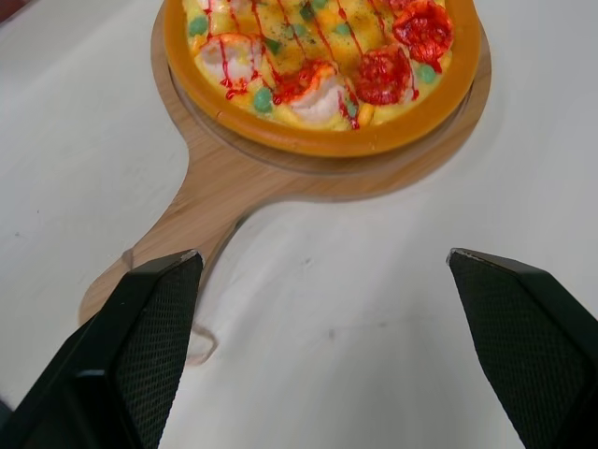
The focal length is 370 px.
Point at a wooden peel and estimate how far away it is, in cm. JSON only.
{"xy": [229, 182], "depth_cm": 17.6}
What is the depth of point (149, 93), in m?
0.20
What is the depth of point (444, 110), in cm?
17.5
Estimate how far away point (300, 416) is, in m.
0.15
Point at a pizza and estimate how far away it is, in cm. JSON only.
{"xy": [308, 65], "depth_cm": 17.2}
